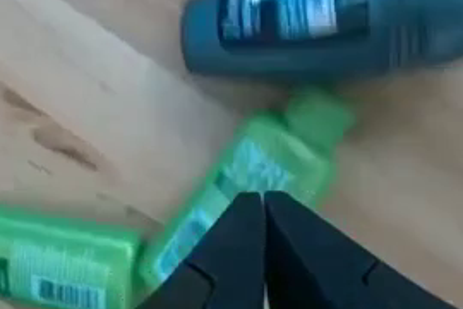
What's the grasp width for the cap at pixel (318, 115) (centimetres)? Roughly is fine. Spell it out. two centimetres
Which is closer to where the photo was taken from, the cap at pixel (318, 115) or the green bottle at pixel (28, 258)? the cap
